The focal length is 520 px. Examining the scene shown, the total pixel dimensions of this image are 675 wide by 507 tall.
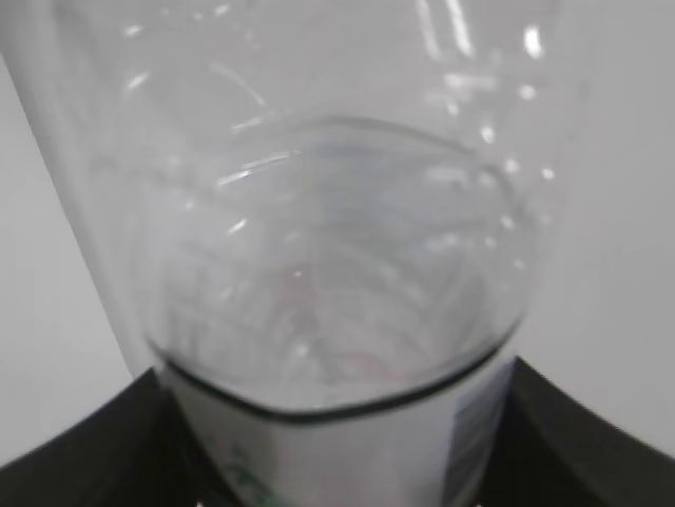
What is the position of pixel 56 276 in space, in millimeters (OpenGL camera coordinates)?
(-303, -44, -557)

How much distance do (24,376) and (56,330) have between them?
7.7 cm

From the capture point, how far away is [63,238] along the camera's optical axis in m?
0.62

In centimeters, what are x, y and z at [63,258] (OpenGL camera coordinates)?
(-31.4, -2.7, -59.1)

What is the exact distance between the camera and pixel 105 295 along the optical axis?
59.9 cm

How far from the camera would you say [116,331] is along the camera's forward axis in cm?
58.8

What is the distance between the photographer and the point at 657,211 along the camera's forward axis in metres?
0.36

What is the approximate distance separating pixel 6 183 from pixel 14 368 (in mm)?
254

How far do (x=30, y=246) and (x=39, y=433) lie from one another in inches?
8.72

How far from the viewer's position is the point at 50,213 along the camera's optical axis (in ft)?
2.06

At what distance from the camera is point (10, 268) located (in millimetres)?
500

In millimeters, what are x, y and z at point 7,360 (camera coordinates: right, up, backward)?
(-272, -103, -427)

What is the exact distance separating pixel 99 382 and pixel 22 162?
0.31 metres

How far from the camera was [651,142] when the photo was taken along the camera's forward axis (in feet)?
1.17

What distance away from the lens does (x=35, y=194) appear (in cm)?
62.4

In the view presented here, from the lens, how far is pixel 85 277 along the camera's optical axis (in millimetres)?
608

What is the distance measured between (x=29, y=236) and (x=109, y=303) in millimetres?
110
